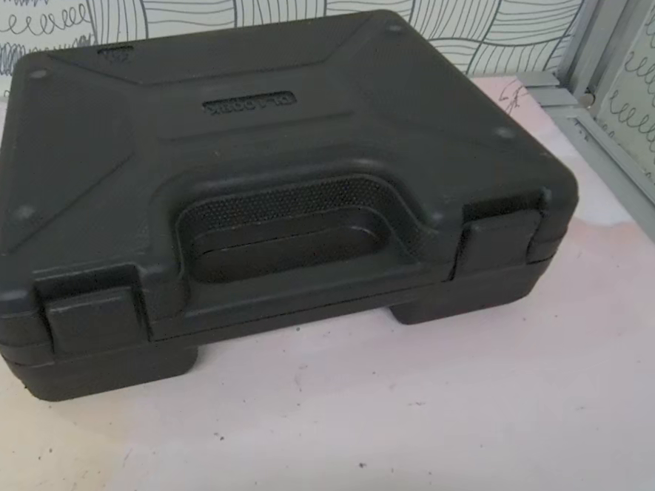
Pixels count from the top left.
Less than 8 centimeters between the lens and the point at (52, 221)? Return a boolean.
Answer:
False
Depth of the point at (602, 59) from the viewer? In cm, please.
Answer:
44.8
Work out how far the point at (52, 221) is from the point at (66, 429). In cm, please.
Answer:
7.7
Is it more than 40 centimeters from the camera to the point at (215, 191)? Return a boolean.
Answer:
False
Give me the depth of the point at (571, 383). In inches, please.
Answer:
8.8
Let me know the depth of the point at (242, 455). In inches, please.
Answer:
7.1
